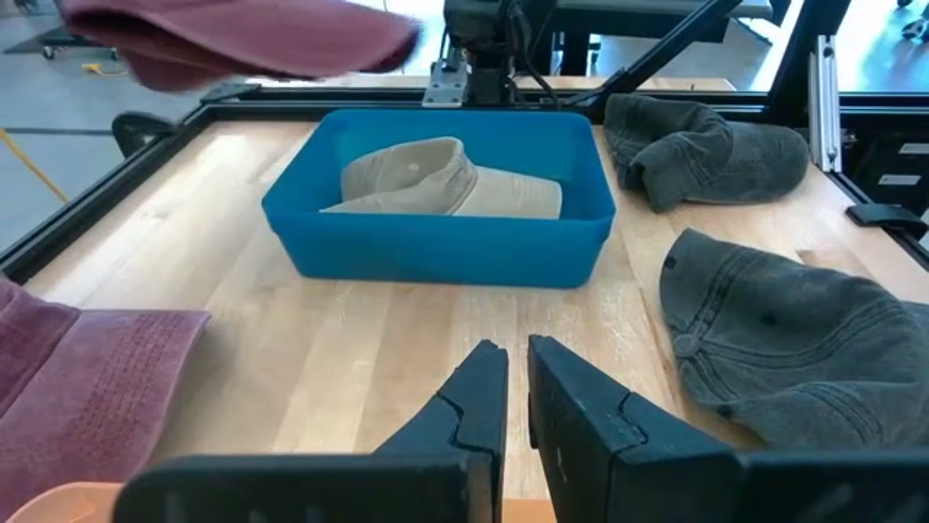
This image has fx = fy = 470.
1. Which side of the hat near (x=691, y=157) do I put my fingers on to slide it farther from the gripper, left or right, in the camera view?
Left.
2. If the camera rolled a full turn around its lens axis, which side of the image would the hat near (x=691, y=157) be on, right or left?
Right.
